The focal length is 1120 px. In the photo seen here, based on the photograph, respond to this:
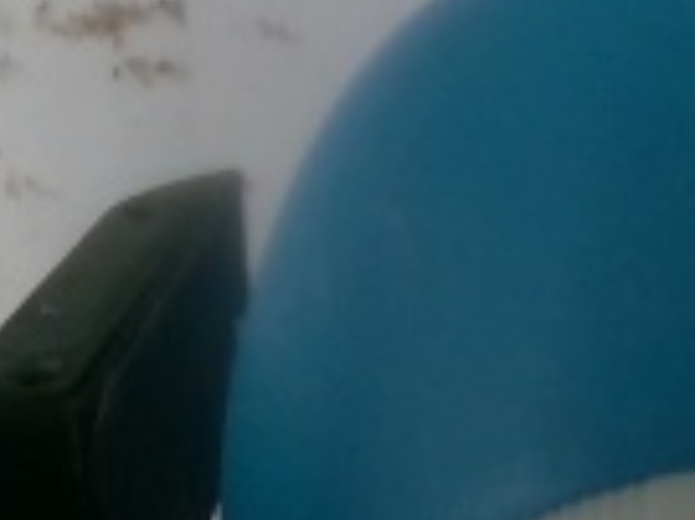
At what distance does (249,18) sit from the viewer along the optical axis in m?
0.215

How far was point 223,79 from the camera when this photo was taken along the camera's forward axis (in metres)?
0.219

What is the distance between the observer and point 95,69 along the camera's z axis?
22.4 centimetres

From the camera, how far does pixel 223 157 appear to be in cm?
22.4

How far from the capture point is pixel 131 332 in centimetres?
8.1

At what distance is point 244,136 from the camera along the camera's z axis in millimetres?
222

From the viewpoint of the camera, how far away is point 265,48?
8.51 inches
